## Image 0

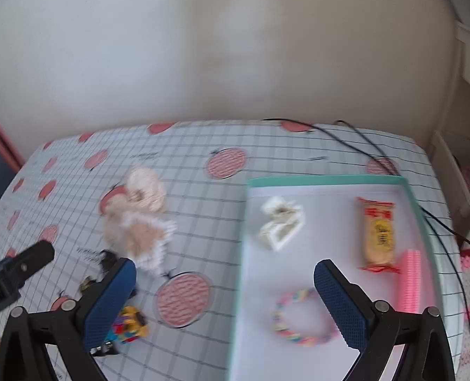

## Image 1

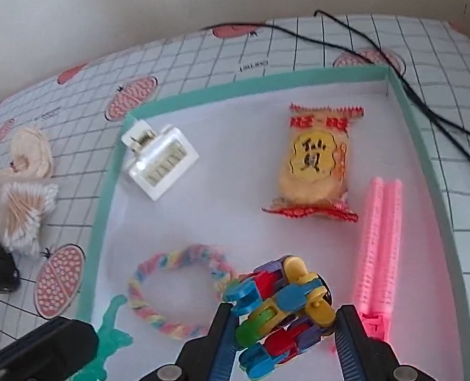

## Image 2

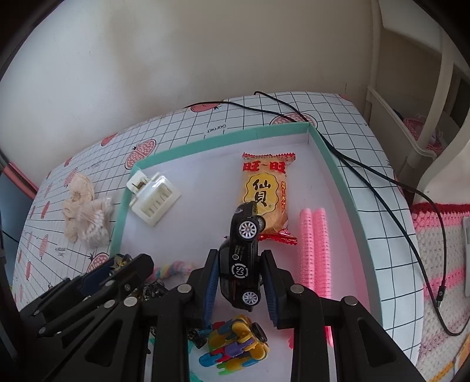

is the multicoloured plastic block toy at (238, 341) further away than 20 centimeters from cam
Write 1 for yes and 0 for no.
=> 0
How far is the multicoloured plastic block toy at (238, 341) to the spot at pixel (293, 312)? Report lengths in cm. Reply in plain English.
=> The vector from the multicoloured plastic block toy at (238, 341) to the spot at pixel (293, 312) has a length of 4.6 centimeters.
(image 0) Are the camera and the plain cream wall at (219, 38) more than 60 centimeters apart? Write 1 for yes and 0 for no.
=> 0
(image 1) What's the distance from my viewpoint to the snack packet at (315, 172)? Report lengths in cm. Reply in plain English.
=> From the lens, the snack packet at (315, 172) is about 19.1 centimeters away.
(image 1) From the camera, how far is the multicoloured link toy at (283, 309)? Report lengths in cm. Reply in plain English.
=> From where the picture was taken, the multicoloured link toy at (283, 309) is about 10.5 centimeters away.
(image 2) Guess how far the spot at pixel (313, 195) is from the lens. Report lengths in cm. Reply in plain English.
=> The distance between the lens and the spot at pixel (313, 195) is 16.4 centimeters.
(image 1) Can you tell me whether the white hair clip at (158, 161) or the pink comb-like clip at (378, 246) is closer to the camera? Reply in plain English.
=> Of the white hair clip at (158, 161) and the pink comb-like clip at (378, 246), the shallower in depth is the pink comb-like clip.
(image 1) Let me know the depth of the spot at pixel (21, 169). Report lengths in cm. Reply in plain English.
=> The camera depth at the spot at pixel (21, 169) is 31.5 centimeters.
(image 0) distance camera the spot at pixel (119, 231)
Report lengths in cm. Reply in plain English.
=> The picture puts the spot at pixel (119, 231) at a depth of 24.9 centimeters.
